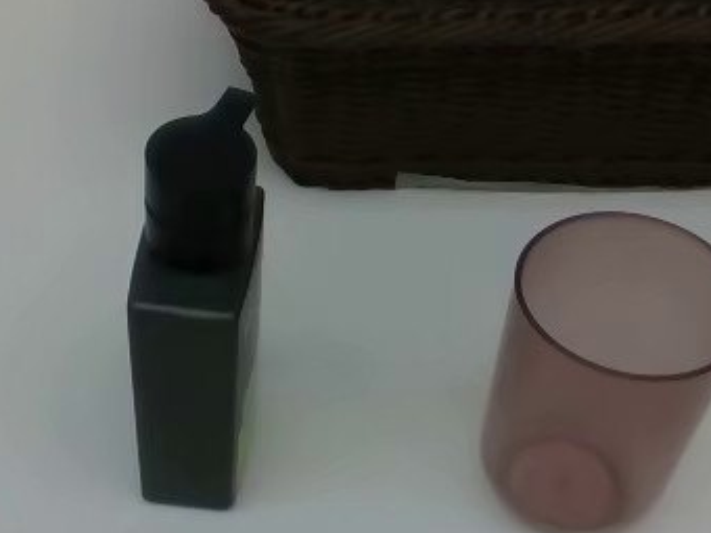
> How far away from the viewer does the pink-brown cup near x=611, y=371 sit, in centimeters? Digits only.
36.5
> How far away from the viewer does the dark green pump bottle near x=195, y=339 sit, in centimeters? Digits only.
36.8
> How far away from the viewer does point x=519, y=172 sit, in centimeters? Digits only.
55.2
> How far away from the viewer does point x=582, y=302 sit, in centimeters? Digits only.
42.0
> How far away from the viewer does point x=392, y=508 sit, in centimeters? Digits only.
44.2
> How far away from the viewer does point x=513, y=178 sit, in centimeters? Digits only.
55.6
